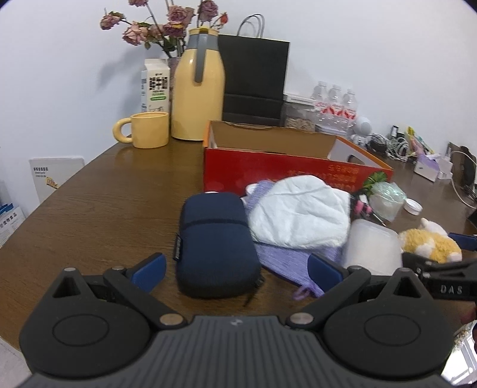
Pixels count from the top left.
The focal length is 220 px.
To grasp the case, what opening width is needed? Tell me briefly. 2.8 inches
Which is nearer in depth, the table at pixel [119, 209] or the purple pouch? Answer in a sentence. The nearer one is the purple pouch.
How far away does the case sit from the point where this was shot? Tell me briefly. 7.3 inches or so.
